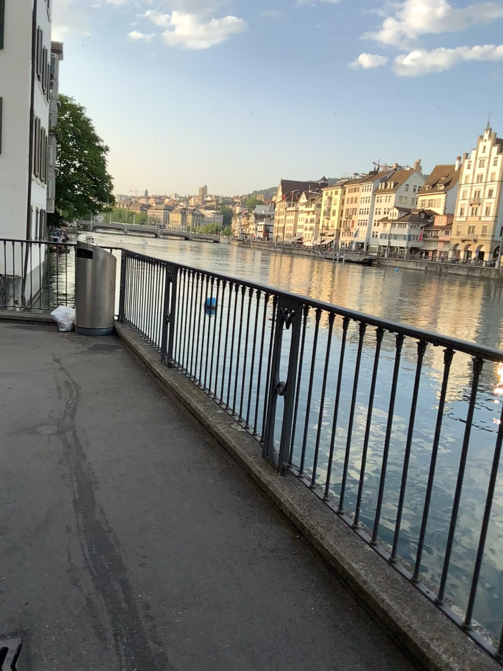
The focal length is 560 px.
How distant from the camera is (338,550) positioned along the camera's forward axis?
2381 mm

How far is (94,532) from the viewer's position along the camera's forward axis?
2.62 m

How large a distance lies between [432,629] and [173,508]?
142 cm

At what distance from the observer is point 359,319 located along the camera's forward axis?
2.40 metres

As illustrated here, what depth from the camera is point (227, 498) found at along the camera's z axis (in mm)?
3061

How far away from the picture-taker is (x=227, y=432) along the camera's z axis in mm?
3645

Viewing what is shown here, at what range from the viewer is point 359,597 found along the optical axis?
2.26 meters

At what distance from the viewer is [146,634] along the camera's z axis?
2000 millimetres

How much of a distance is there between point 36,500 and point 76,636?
3.40 ft

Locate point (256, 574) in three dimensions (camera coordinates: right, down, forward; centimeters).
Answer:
(2, 103, 239)

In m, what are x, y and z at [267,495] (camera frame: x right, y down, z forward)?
(0.08, 0.88, 3.03)

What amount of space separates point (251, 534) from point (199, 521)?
0.91ft

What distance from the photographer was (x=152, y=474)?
10.7ft

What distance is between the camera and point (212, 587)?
2.29 meters

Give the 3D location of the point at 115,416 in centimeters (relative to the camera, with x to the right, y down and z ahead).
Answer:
(-103, 62, 418)
